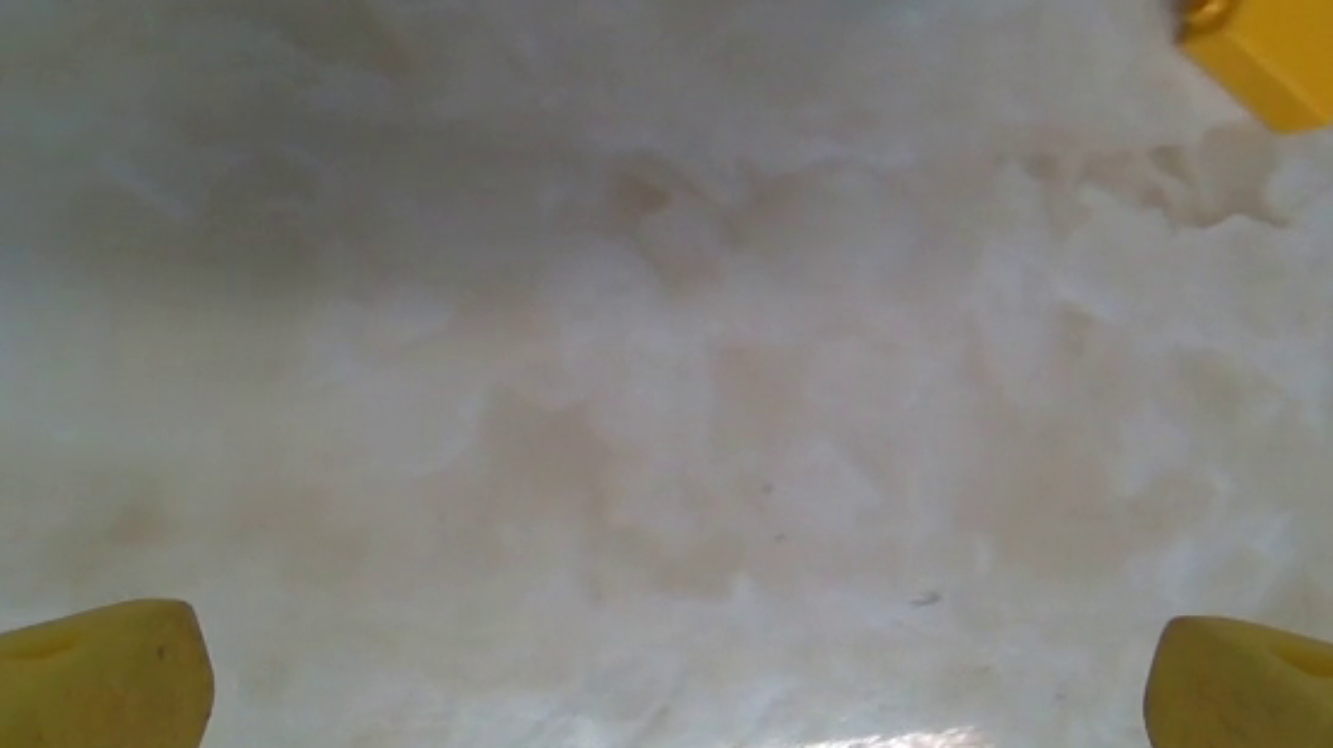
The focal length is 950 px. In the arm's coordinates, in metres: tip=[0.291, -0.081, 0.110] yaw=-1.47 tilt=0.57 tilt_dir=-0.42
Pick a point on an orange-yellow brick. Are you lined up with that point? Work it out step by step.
Orange-yellow brick: pixel (1278, 27)
Going straight down, the gripper lands at: (528, 498)
Error right in the image ≈ 0.170 m
Error up in the image ≈ 0.104 m
Image right, in the arm's axes = (cos(yaw), sin(yaw)) = (cos(-1.47), sin(-1.47)) = (0.101, -0.995)
Image up, in the arm's axes = (-sin(yaw), cos(yaw)) = (0.995, 0.101)
Move = error right × image right + error up × image up = 0.170 × (0.101, -0.995) + 0.104 × (0.995, 0.101) = (0.121, -0.159) m
Goal = tip + move = (0.291, -0.081) + (0.121, -0.159) = (0.412, -0.240) m
Distance to move = √(0.121² + (-0.159)²) = 0.200 m
Lined up (within 0.02 m)? 0.200 ≥ 0.02, so no
